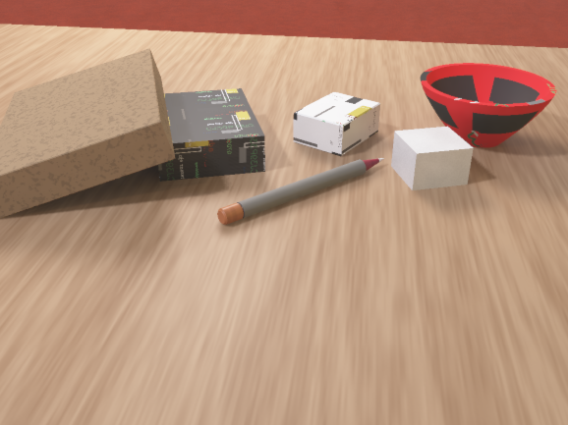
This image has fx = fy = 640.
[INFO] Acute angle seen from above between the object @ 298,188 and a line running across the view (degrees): 37°
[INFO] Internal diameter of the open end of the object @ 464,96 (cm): 8 cm
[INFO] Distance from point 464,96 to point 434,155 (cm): 11 cm
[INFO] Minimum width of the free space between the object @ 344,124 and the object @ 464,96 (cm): 3 cm
